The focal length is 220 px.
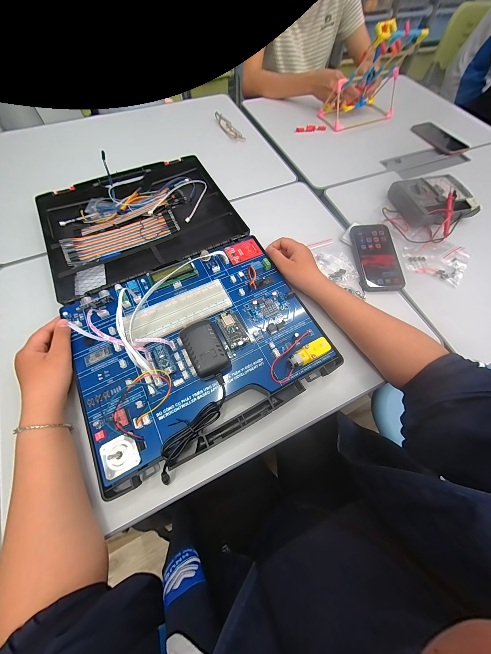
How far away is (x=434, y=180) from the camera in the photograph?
508 millimetres

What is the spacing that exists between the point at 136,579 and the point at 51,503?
4.87 inches

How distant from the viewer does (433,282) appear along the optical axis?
436 millimetres

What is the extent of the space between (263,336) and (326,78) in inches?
30.76

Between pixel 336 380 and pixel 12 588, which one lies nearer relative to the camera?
pixel 12 588

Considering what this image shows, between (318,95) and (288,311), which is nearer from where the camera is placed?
(288,311)

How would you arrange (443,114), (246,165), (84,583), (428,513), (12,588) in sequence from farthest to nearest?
(443,114)
(246,165)
(84,583)
(12,588)
(428,513)

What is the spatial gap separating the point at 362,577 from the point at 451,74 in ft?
6.688

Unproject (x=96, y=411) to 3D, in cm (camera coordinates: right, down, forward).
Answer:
(-19.8, 11.2, 30.1)

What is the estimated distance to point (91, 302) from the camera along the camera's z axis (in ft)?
1.131

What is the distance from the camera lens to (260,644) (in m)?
0.151

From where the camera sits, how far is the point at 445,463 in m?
0.215

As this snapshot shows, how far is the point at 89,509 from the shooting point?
27.3 centimetres

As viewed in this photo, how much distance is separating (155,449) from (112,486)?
0.064 m

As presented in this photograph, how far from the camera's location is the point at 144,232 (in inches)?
17.45

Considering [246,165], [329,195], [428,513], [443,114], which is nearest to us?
[428,513]

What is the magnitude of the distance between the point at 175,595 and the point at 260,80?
1.145 m

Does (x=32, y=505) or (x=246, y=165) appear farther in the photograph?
(x=246, y=165)

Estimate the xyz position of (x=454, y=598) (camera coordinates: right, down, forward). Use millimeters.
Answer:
(128, 165, 136)

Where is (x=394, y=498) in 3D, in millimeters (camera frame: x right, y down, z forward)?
(129, 147, 191)

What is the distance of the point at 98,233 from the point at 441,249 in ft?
2.304

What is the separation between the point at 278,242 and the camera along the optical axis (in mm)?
408

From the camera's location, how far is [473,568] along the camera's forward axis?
0.454 feet
